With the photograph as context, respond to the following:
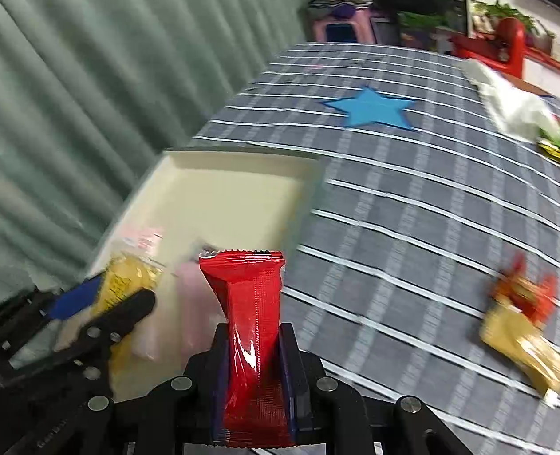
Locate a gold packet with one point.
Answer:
[527,353]

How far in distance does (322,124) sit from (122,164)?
48.7 centimetres

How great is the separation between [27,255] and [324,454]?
2.062ft

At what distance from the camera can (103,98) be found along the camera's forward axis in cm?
46.4

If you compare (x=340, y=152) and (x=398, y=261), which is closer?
(x=398, y=261)

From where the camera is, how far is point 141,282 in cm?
16.1

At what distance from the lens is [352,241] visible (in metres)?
0.219

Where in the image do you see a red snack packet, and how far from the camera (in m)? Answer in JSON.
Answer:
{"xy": [252, 335], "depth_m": 0.103}

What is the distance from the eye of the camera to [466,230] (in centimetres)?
19.4

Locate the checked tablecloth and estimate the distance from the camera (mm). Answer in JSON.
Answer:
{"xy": [408, 224], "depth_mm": 213}

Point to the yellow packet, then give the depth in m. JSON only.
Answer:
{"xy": [124, 282], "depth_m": 0.156}

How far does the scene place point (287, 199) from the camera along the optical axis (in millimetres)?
260

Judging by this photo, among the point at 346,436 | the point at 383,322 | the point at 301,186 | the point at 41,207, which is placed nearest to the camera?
the point at 346,436

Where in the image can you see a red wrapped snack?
[523, 291]

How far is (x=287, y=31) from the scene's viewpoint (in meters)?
1.062

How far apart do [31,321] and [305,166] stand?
257 mm

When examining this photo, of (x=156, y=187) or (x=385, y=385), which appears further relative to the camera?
(x=156, y=187)

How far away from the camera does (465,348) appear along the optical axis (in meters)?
0.146

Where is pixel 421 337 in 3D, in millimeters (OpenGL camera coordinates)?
(100, -72, -161)

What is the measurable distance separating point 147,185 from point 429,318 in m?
0.321

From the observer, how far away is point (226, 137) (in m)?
0.353

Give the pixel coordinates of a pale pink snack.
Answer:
(195, 313)

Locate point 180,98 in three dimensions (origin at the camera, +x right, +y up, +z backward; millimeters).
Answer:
(-261, 364, -663)
